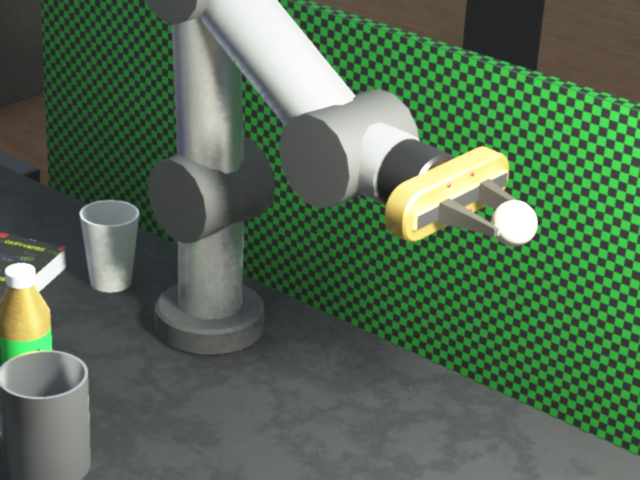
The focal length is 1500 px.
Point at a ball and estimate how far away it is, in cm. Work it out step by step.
Location: (515, 223)
Edge pixels: (508, 202), (521, 244)
Apparent span = sqrt((521 - 508)^2 + (244 - 202)^2) = 44 px
Real span: about 4.1 cm
Depth = focal length * real span / apparent span = 1500 * 4.1 / 44 = 139.8 cm
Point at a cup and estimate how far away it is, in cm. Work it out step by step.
Location: (110, 243)
Edge pixels: (109, 200), (109, 291)
Apparent span = 291 - 200 = 91 px
Real span: about 11.3 cm
Depth = focal length * real span / apparent span = 1500 * 11.3 / 91 = 186.3 cm
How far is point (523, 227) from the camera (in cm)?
138.5
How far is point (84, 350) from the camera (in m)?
1.734
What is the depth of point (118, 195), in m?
2.299
